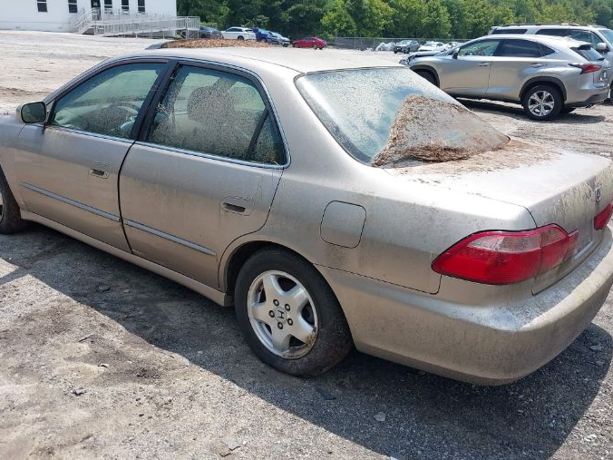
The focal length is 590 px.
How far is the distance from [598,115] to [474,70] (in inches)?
123

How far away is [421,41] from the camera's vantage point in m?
61.8

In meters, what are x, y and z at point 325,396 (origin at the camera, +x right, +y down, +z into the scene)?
(0.10, 0.87, 3.10)

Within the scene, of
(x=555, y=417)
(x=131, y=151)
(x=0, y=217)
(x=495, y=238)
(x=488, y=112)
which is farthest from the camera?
(x=488, y=112)

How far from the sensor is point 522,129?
469 inches

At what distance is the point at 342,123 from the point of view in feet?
10.2

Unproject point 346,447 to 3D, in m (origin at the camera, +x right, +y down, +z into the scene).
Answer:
(0.18, 1.00, 2.74)

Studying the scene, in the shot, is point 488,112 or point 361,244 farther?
point 488,112

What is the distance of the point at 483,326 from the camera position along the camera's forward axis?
2.52 metres

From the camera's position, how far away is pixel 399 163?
3.01 m

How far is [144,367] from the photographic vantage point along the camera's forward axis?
327 cm

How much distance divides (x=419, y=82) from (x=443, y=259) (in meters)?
1.79

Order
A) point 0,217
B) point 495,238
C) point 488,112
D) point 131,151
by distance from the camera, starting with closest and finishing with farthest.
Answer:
point 495,238
point 131,151
point 0,217
point 488,112

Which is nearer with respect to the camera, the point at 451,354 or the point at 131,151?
the point at 451,354

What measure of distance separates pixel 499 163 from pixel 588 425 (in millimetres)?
1380

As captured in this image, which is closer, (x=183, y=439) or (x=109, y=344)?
(x=183, y=439)

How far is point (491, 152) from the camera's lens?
3.51 m

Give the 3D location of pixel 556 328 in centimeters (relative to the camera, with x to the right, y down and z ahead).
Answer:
(111, 44, 268)

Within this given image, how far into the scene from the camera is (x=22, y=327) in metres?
3.61

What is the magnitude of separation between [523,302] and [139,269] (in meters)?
2.90

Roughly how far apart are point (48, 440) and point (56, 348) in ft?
2.66

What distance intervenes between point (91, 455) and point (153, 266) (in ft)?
4.74

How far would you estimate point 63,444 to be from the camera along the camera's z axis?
2.67 m
